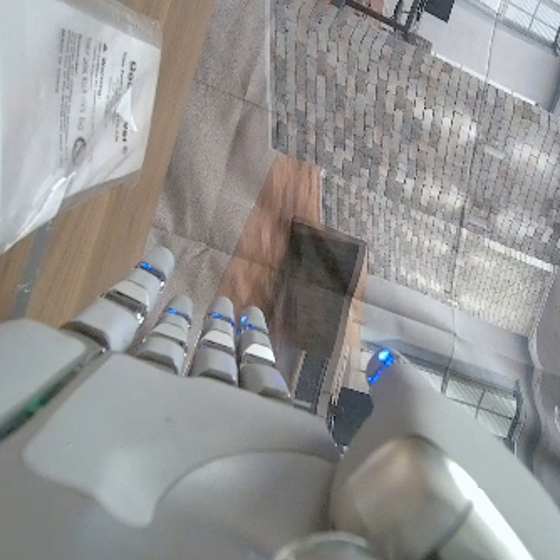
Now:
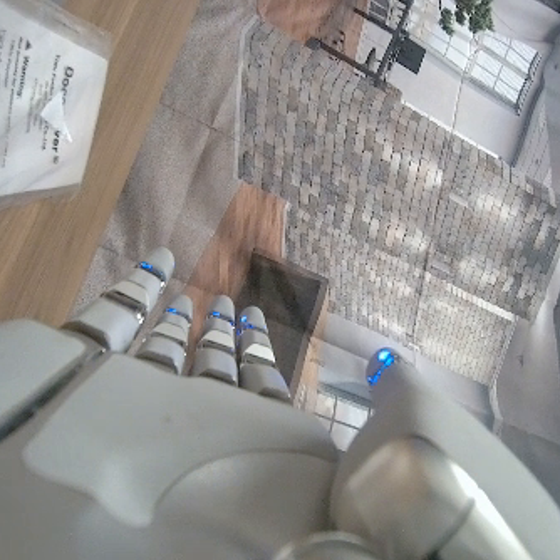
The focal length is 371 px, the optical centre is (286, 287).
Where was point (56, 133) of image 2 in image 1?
[125, 125]
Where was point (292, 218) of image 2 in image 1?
[328, 184]
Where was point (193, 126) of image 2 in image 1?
[226, 100]
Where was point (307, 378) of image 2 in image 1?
[350, 338]
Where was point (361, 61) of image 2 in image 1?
[388, 14]
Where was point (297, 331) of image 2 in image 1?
[339, 294]
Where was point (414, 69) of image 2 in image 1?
[444, 17]
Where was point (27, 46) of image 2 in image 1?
[104, 48]
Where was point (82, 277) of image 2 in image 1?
[139, 255]
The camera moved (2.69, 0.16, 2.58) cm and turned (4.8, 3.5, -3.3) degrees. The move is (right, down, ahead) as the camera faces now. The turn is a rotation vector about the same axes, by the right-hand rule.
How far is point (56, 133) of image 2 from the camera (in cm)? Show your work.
In image 1: (125, 125)
Lens distortion: small, but non-square pixels can throw off triangulation
Depth by eye ≈ 26.7 cm
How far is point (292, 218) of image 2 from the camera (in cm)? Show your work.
In image 1: (328, 184)
Lens distortion: small, but non-square pixels can throw off triangulation
Depth by eye ≈ 57.6 cm
